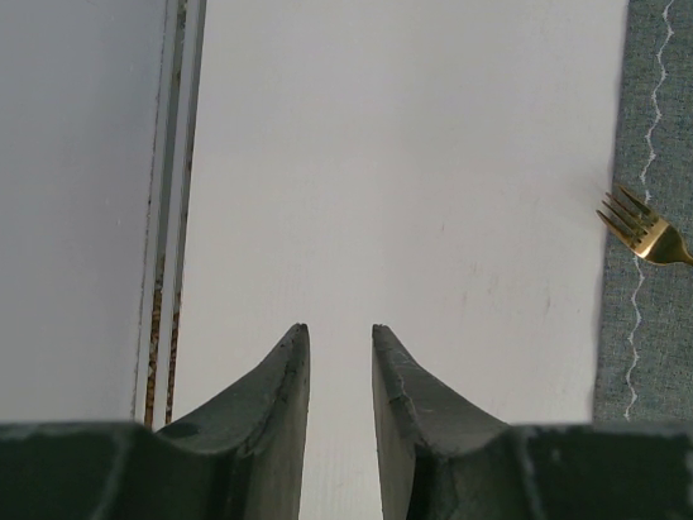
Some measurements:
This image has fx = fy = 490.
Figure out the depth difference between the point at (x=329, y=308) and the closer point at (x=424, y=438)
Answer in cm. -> about 26.1 centimetres
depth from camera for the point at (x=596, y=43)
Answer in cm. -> about 29.1 centimetres
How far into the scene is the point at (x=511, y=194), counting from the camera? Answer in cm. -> about 30.1 centimetres
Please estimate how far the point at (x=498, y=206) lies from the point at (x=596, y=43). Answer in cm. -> about 10.9 centimetres
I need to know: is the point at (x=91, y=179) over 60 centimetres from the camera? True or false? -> false
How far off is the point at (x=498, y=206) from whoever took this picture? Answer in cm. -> about 30.2 centimetres
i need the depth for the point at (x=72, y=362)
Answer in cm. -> about 34.3 centimetres
